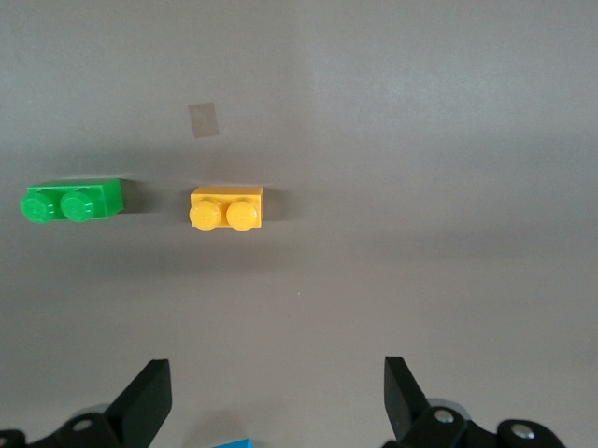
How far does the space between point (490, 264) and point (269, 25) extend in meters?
0.332

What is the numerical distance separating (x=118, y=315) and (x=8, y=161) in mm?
182

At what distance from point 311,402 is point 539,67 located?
0.434 meters

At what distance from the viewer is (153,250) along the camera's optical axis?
370 mm

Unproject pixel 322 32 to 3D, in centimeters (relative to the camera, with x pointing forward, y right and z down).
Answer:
(32.1, 1.9, -17.5)

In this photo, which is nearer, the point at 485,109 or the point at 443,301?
the point at 485,109

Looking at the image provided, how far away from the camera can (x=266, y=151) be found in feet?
1.145

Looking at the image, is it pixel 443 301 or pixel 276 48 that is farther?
pixel 443 301

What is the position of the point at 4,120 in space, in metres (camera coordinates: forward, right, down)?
(0.325, -0.269, -0.097)

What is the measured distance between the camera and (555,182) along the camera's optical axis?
0.376 meters

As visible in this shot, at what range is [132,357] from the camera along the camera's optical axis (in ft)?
1.320

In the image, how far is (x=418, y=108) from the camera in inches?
13.62

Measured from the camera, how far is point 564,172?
0.373 m

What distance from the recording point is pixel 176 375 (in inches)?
16.26

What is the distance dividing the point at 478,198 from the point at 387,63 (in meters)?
0.166

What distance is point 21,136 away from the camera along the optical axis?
0.330m
